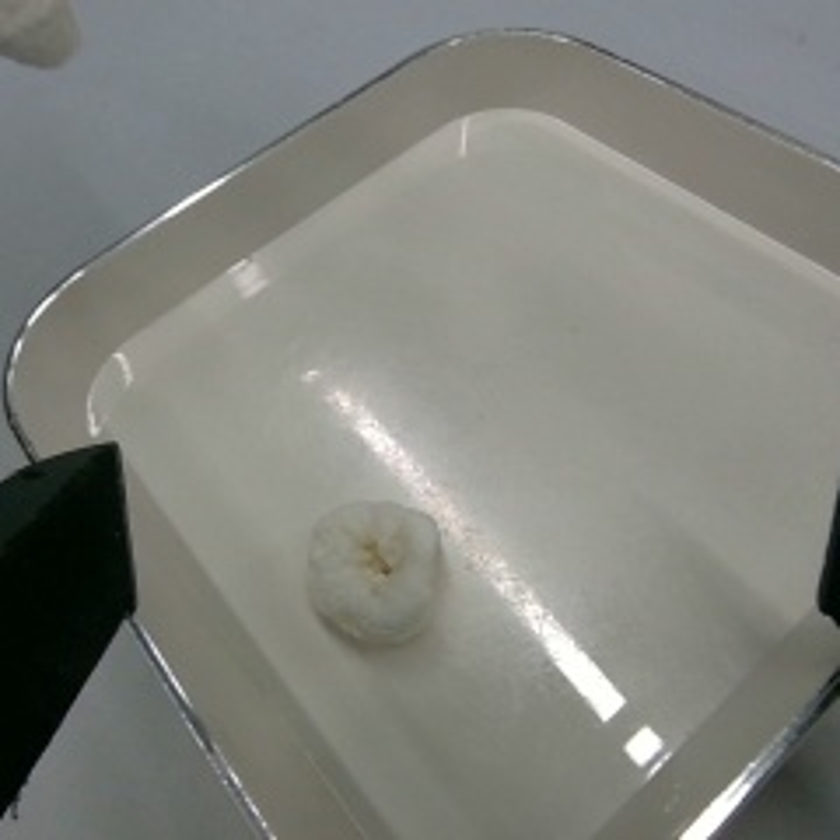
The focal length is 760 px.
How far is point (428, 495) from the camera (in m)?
0.14
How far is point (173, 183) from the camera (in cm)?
20.2
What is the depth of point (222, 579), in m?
0.14
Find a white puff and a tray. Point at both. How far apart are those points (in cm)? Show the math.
White puff: at (376, 540), depth ≈ 12.5 cm
Tray: at (537, 309), depth ≈ 15.8 cm
Gap in the image plane ≈ 5.3 cm
Depth gap = 15.8 - 12.5 = 3.3 cm
Straight-line distance = sqrt(gap in the image plane^2 + depth gap^2) = sqrt(5.3^2 + 3.3^2) = 6.2 cm
